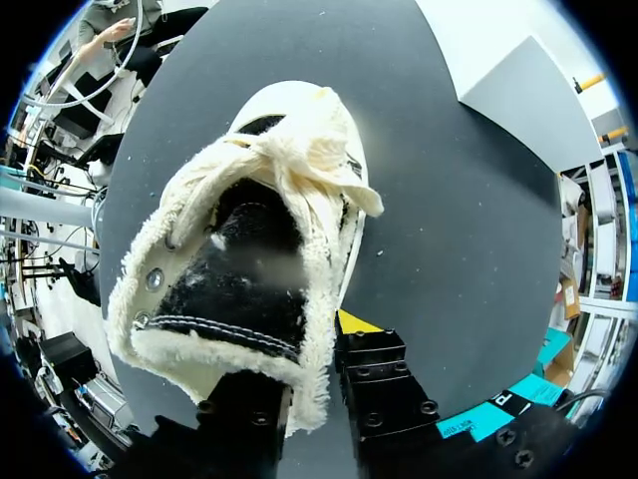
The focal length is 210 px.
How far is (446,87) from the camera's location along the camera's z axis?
168mm

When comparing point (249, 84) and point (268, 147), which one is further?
point (249, 84)

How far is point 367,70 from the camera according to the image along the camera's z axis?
0.526ft

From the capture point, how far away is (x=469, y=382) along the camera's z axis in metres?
0.157

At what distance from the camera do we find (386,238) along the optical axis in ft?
0.505

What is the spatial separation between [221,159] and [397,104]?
0.171 m

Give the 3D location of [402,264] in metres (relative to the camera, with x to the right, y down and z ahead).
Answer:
(0.063, 0.022, 0.154)

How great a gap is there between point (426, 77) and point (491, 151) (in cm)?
11.4

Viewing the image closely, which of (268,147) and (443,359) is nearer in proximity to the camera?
(268,147)

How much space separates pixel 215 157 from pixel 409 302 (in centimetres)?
16.3

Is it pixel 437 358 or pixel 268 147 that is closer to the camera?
pixel 268 147

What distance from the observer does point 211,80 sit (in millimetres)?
148

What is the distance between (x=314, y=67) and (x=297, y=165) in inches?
6.53

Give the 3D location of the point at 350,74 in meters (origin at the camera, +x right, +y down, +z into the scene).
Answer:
(0.029, -0.158, 0.158)

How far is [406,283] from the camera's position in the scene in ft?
0.506

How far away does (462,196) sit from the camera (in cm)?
16.2

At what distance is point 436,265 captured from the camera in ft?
0.514
